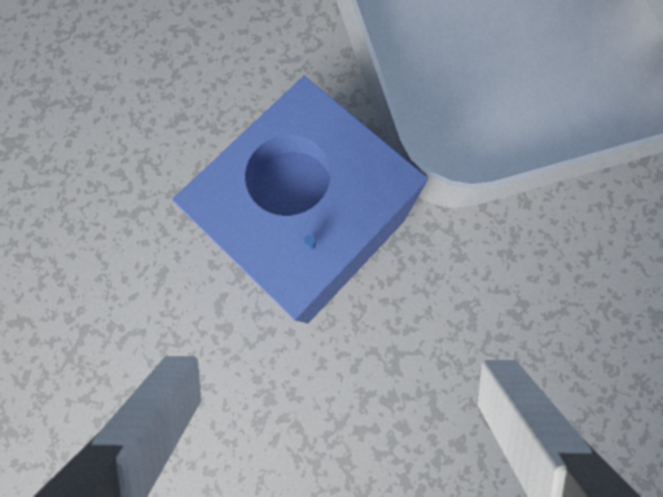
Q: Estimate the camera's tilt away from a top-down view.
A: 12 degrees
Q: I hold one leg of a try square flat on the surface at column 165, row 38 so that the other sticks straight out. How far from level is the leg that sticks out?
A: 90 degrees
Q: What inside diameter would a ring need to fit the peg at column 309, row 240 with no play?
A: 0.4 cm
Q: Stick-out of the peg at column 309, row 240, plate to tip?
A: 0.9 cm
